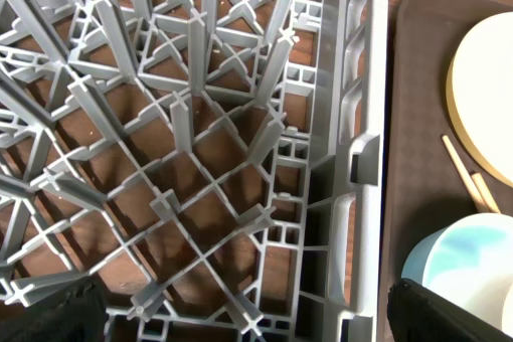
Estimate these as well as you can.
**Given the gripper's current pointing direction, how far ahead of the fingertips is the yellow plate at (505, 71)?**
roughly 260 millimeters

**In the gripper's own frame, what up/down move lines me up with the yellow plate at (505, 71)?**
up by 30 millimeters

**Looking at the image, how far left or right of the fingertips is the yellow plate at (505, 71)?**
right by 255 millimeters

